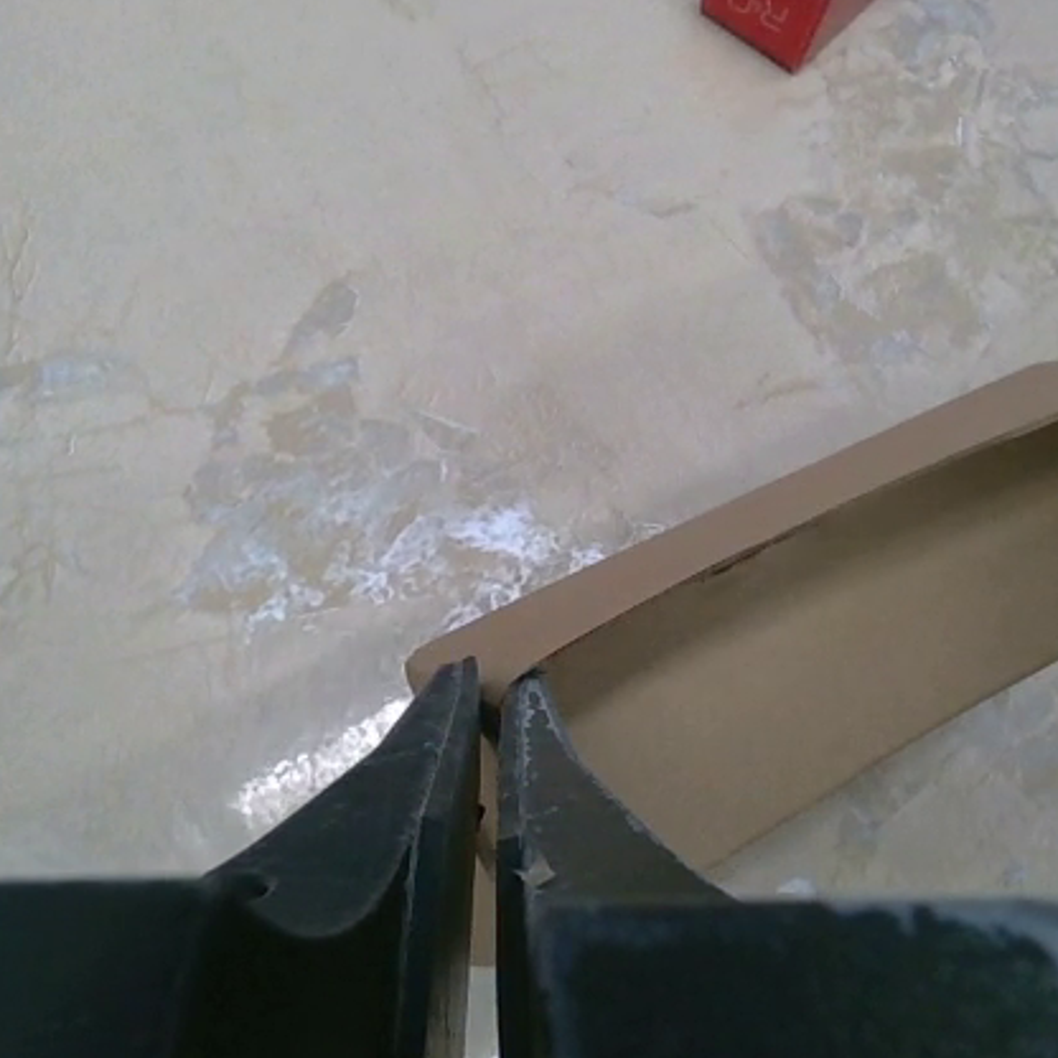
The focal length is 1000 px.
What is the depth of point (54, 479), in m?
0.273
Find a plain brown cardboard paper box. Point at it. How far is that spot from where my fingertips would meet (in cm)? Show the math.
Where the fingertips would meet: at (492, 696), depth ≈ 14.8 cm
Plain brown cardboard paper box: at (754, 652), depth ≈ 19.1 cm
Forward = object depth - fingertip depth = 19.1 - 14.8 = 4.3 cm
Right of the fingertips ≈ 4.8 cm
Down from the fingertips ≈ -0.1 cm
Total distance = √(forward² + right² + down²) = √(4.3² + 4.8² + (-0.1)²) = 6.4 cm
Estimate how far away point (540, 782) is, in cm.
9.9
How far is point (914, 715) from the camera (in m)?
0.198
